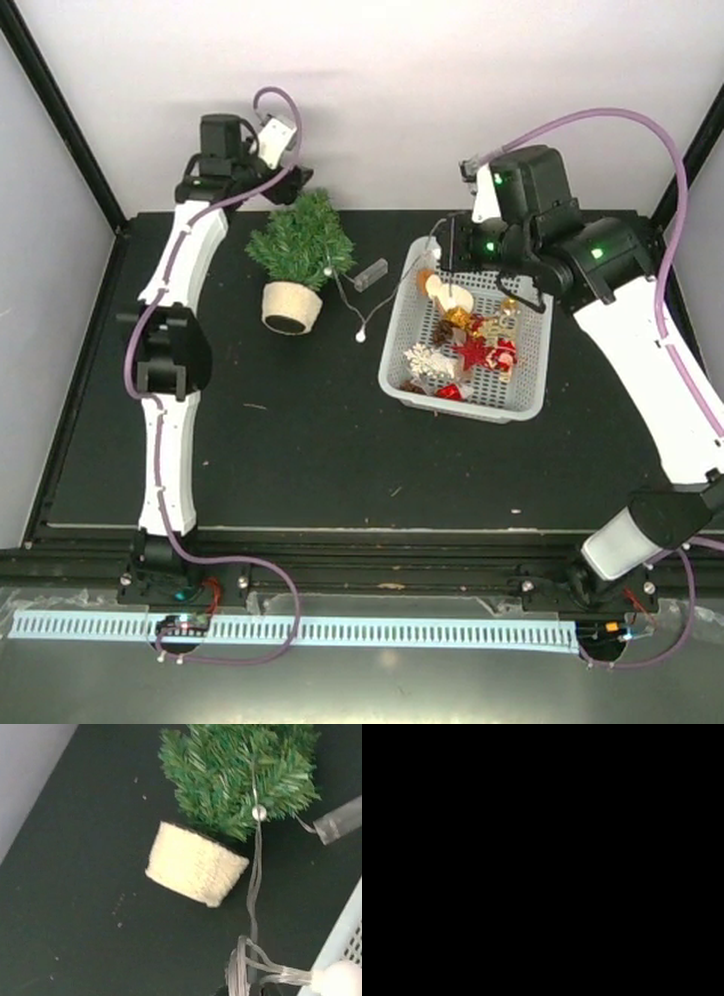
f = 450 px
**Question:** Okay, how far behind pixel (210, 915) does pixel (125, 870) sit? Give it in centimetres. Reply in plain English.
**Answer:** Approximately 9.2 centimeters.

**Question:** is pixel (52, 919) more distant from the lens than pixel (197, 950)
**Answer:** yes

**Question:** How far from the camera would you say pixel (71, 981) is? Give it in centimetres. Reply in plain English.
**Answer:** Estimated at 59.9 centimeters.

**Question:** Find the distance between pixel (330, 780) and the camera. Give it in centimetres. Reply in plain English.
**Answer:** The depth is 53.7 centimeters.

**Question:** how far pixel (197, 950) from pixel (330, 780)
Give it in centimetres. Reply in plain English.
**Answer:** roughly 26.4 centimeters

